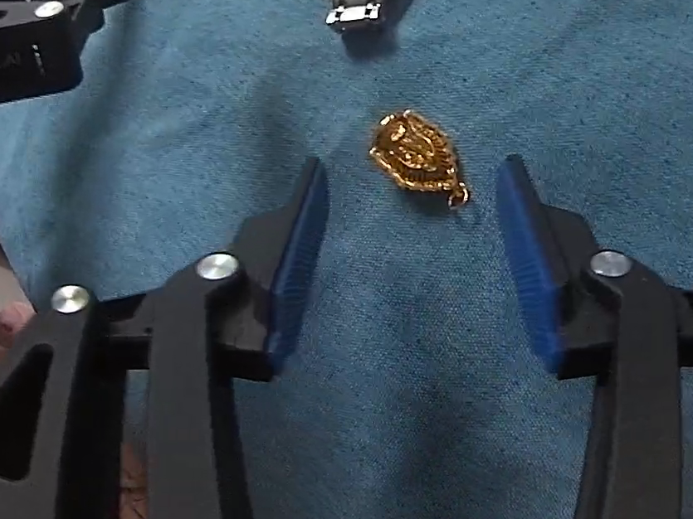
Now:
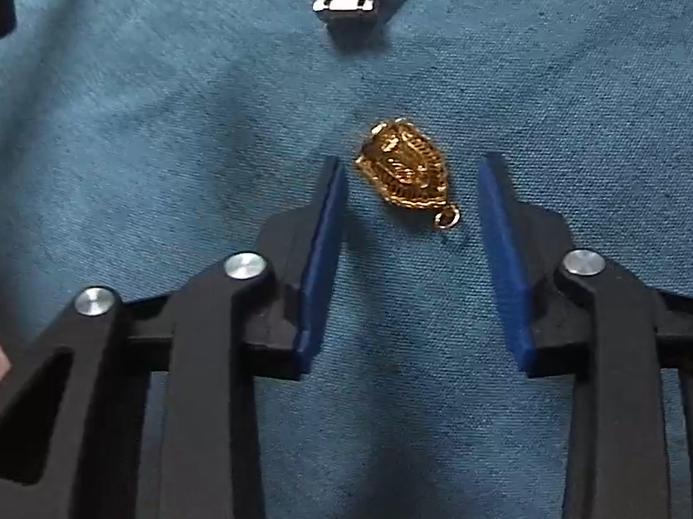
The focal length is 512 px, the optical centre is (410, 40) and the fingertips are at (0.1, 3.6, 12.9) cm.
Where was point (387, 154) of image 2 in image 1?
[396, 143]
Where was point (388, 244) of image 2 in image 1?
[407, 227]
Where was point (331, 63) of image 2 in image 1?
[347, 69]
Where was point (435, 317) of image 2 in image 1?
[453, 292]
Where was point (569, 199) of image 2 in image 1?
[572, 171]
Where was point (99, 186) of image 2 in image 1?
[149, 199]
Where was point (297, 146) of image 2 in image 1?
[322, 146]
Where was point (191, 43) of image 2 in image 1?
[222, 64]
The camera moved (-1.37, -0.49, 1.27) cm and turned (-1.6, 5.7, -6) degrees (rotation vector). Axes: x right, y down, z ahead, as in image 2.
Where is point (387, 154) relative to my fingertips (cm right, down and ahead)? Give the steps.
In image 1: (396, 143)
Lens distortion: small
With the camera's turn undone = (396, 143) rotated by (1.6, -5.7, 6) degrees = (335, 124)
Shift in x = 335 - 387 = -52 px
Pixels from centre = 335 - 410 = -75 px
Depth = (focal length * move right - pixels from centre * move ahead) / shift = (512 * (-1.37) - (-75) * 1.27) / (-52) = (-701.44 - (-95.25)) / (-52) = -606.19 / (-52) = 11.7 cm
Right of the camera = (x - centre x) * depth / focal length = (387 - 410) * 11.7 / 512 = -0.5 cm
Down from the camera = (y - centre y) * depth / focal length = (154 - 40) * 11.7 / 512 = 2.6 cm
From the fingertips = (right, down, depth) - fingertips = (-0.5, 2.6, 11.7) - (0.1, 3.6, 12.9) = (-0.6, -1.0, -1.2) cm
Would the fingertips close on that exact spot? maybe
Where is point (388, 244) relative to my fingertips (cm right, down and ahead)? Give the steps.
In image 1: (407, 227)
Lens distortion: small
With the camera's turn undone = (407, 227) rotated by (1.6, -5.7, 6) degrees = (337, 208)
Shift in x = 337 - 388 = -51 px
Pixels from centre = 337 - 410 = -73 px
Depth = (focal length * move right - pixels from centre * move ahead) / shift = (512 * (-1.37) - (-73) * 1.27) / (-51) = (-701.44 - (-92.71)) / (-51) = -608.73 / (-51) = 11.9 cm
Right of the camera: about -0.5 cm
Down from the camera: about 5.0 cm
From the fingertips = (right, down, depth) - fingertips = (-0.5, 5.0, 11.9) - (0.1, 3.6, 12.9) = (-0.6, 1.4, -1.0) cm
Would the fingertips close on that exact spot? maybe
